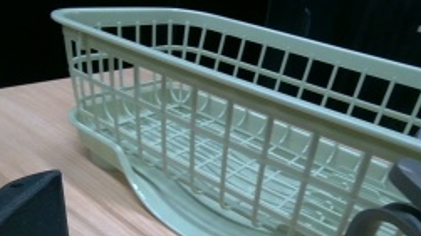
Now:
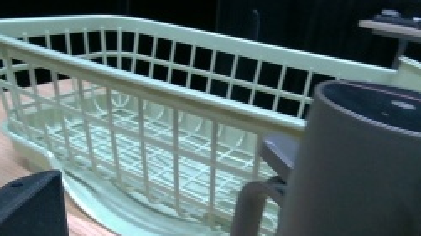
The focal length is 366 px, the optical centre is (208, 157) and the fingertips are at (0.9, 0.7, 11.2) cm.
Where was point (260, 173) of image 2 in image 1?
[361, 192]
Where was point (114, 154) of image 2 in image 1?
[181, 154]
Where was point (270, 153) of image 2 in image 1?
[406, 180]
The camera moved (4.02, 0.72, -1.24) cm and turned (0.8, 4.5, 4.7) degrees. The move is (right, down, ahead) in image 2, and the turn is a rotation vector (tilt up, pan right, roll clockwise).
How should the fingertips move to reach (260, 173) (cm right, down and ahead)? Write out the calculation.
Match in image 1: (361, 192)
Lens distortion: small
With the camera's turn undone = (361, 192) rotated by (-0.8, -4.5, -4.7) degrees = (331, 185)
Disparity in x = 331 - 260 = 71 px
Pixels from centre = 331 - 208 = 123 px
Depth = (focal length × move right - pixels from centre × move ahead) / disparity = (366 × 4.02 - 123 × (-1.24)) / 71 = (1471.32 - (-152.52)) / 71 = 1623.84 / 71 = 22.9 cm
Right of the camera = (x - centre x) × depth / focal length = (260 - 208) × 22.9 / 366 = 3.3 cm
Down from the camera = (y - centre y) × depth / focal length = (173 - 157) × 22.9 / 366 = 1.0 cm
From the fingertips = (right, down, depth) - fingertips = (3.3, 1.0, 22.9) - (0.9, 0.7, 11.2) = (2.4, 0.3, 11.7) cm
Between the fingers? no
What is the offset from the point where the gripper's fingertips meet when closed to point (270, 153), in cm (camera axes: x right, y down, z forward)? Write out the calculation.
Match in image 1: (406, 180)
Lens distortion: small
With the camera's turn undone = (406, 180) rotated by (-0.8, -4.5, -4.7) degrees = (372, 170)
Disparity in x = 372 - 270 = 102 px
Pixels from centre = 372 - 208 = 164 px
Depth = (focal length × move right - pixels from centre × move ahead) / disparity = (366 × 4.02 - 164 × (-1.24)) / 102 = (1471.32 - (-203.36)) / 102 = 1674.68 / 102 = 16.4 cm
Right of the camera = (x - centre x) × depth / focal length = (270 - 208) × 16.4 / 366 = 2.8 cm
Down from the camera = (y - centre y) × depth / focal length = (153 - 157) × 16.4 / 366 = -0.2 cm
From the fingertips = (right, down, depth) - fingertips = (2.8, -0.2, 16.4) - (0.9, 0.7, 11.2) = (1.9, -0.9, 5.2) cm
Between the fingers? no
